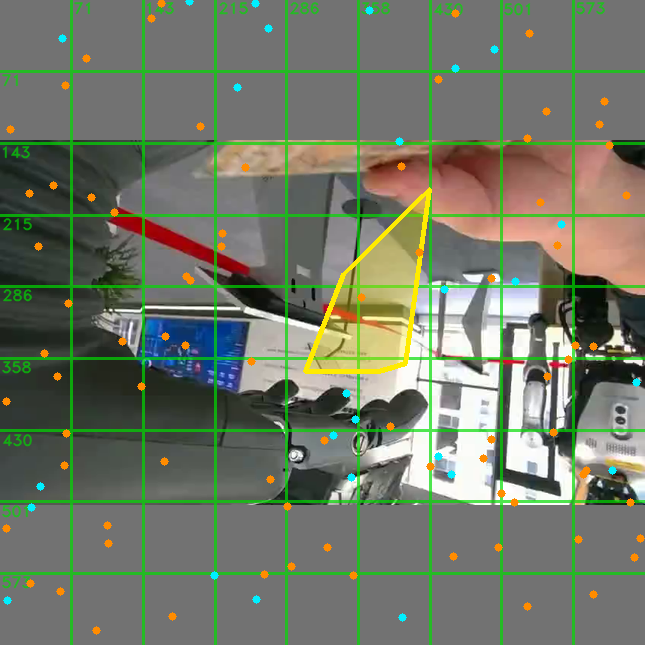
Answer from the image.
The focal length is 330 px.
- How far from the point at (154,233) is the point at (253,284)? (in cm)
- Just about 33.1 cm.
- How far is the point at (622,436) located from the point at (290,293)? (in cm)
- Just about 144.5 cm.
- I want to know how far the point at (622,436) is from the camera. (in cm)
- Estimated at 131.5 cm.
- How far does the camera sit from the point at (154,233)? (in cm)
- Looks like 97.7 cm.
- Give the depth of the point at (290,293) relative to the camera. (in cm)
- Maybe 108.6 cm.
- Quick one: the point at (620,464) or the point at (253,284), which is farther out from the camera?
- The point at (620,464) is further away.
